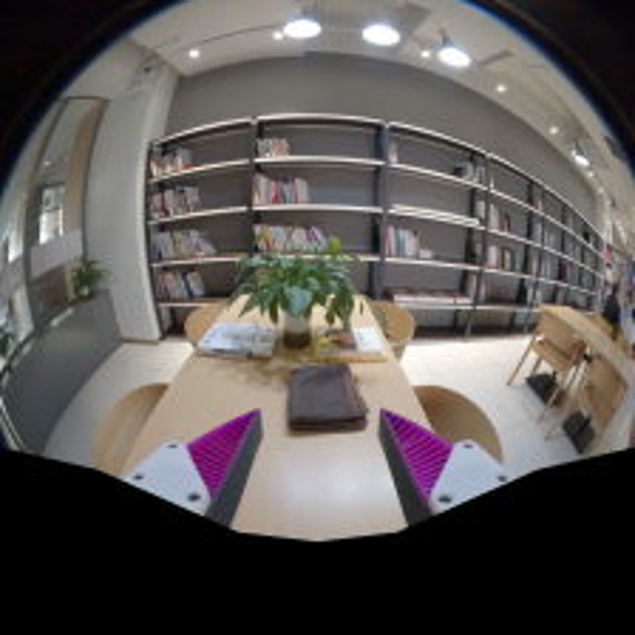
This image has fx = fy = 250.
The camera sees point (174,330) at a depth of 247 centimetres.
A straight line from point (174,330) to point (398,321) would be 240 centimetres long.
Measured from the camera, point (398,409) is 56 centimetres away.
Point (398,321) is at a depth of 121 centimetres.
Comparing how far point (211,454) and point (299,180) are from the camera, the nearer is point (211,454).
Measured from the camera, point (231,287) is 240 centimetres away.
